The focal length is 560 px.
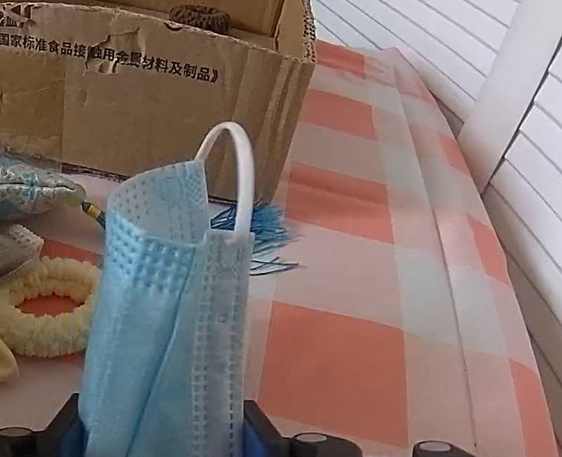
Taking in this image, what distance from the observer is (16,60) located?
0.212 meters

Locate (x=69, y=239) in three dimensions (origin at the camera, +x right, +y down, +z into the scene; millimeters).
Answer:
(-85, 4, 216)

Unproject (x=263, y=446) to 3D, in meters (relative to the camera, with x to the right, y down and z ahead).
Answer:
(-0.002, 0.040, 0.098)

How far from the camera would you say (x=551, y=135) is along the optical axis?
36.4 centimetres

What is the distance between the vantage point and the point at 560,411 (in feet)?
1.127

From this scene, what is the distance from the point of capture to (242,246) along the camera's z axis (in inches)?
4.24

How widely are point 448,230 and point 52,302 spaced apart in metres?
0.214

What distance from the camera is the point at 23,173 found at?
18.6 centimetres

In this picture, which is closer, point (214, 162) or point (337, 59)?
point (214, 162)

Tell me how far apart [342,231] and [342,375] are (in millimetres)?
90

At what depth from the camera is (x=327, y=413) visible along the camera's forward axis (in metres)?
0.185

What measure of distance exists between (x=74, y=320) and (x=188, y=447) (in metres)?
0.084

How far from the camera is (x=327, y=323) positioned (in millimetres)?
220

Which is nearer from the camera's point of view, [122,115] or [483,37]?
[122,115]

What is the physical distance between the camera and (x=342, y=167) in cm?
32.5

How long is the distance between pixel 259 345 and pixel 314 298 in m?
0.039

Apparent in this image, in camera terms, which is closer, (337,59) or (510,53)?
(510,53)
